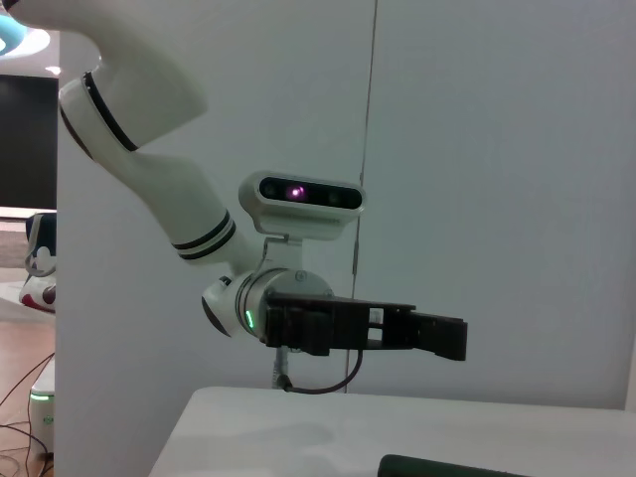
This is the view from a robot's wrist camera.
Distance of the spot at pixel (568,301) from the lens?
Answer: 79.9 cm
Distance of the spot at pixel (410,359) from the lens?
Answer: 80.9 cm
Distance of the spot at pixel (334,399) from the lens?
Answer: 77.4 cm
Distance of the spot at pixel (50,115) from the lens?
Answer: 494.0 cm
